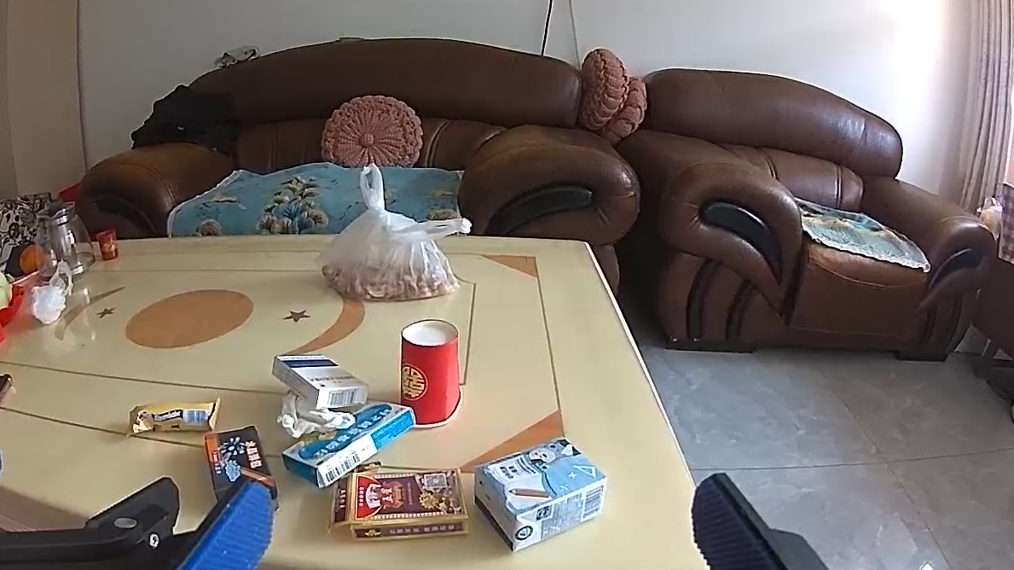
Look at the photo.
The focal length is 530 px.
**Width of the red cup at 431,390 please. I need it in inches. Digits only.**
2.1

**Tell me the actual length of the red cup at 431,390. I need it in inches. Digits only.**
4.0

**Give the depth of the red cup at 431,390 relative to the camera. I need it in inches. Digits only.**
19.3

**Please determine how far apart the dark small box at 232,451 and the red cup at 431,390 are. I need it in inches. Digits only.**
7.6

